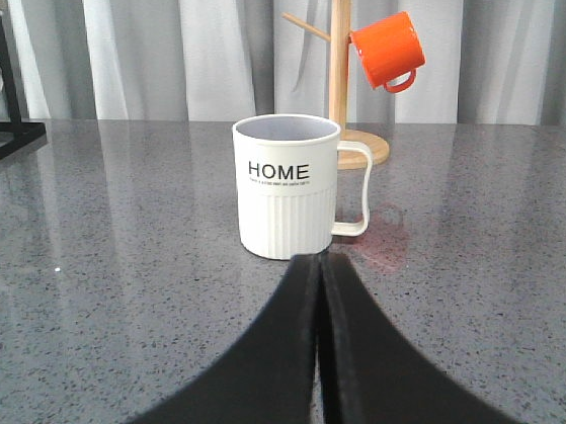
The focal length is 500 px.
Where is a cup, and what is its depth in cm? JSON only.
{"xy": [389, 50], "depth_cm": 54.7}
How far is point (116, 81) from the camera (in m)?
0.740
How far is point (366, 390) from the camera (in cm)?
6.3
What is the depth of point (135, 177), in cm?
53.8
